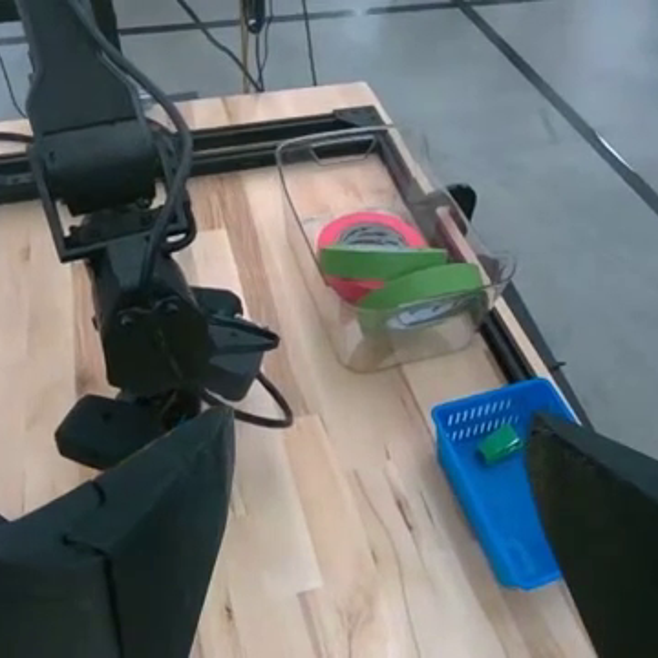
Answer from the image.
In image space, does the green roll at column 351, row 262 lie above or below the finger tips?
above
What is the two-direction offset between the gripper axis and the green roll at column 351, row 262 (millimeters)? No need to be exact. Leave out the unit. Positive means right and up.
(11, -73)
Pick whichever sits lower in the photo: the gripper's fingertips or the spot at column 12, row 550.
the spot at column 12, row 550
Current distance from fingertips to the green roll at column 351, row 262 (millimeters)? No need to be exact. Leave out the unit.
430
